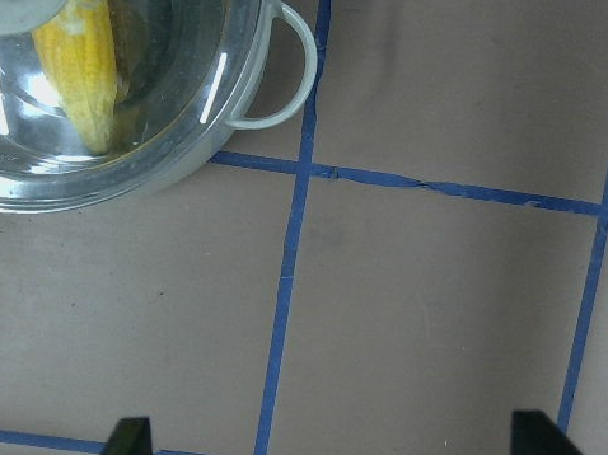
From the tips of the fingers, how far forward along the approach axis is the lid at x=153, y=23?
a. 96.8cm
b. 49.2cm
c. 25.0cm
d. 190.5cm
c.
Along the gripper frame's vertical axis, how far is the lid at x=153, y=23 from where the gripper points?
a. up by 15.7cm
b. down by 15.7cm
a.
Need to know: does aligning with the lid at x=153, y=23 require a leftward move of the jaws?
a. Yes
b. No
a.
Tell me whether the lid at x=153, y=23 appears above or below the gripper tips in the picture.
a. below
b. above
b.
